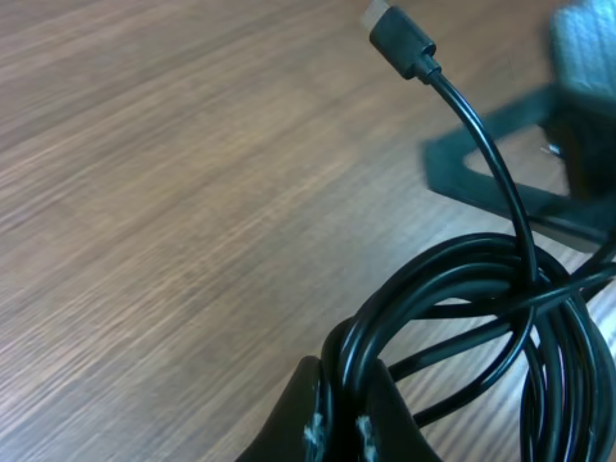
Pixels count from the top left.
Of point column 256, row 208 and point column 517, row 272, the camera is closer to point column 517, row 272.
For point column 601, row 208 versus point column 411, row 245, closer to the camera is point column 601, row 208.
Point column 221, row 137 and point column 571, row 158 sit about 243 millimetres from each other.
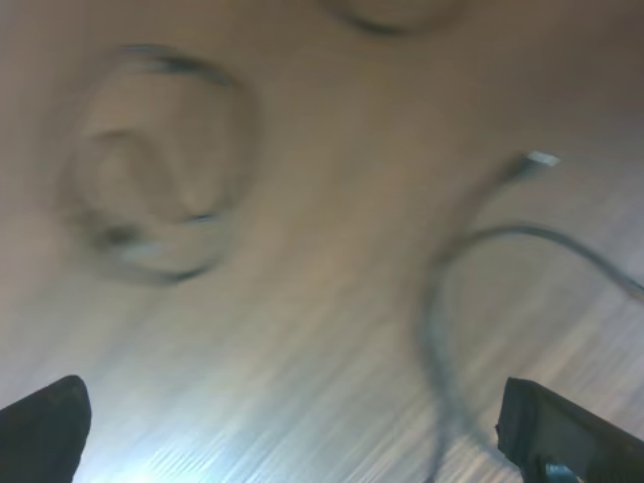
Of point column 451, row 428 and point column 103, row 141, the camera is closer to point column 451, row 428.
For point column 552, row 419 versus point column 141, row 403, closer to the camera is point column 552, row 419.
Point column 103, row 141 and point column 141, row 403 sit about 196 millimetres from each other.
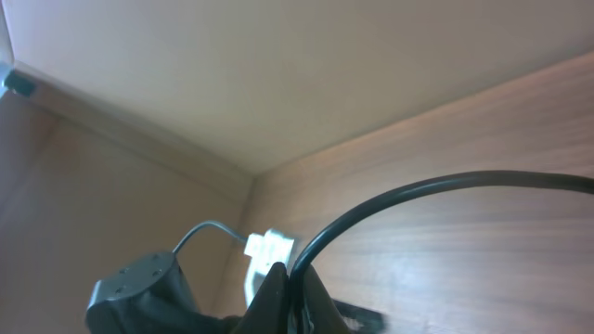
Of point column 303, row 88 and point column 257, row 252, the camera is closer to point column 257, row 252.
For point column 36, row 263 versus point column 354, row 90, closer to the camera is point column 354, row 90.
Point column 303, row 88 and point column 322, row 273 sit about 388 millimetres from each other.
